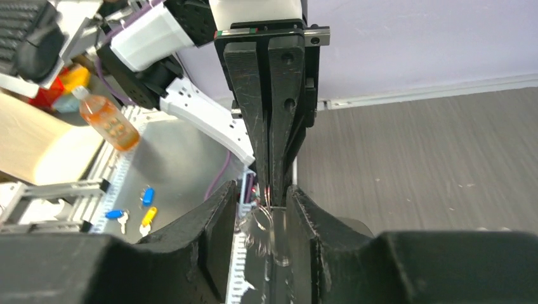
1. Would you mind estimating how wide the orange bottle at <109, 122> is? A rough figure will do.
8 cm
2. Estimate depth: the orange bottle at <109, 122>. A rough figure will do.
70 cm
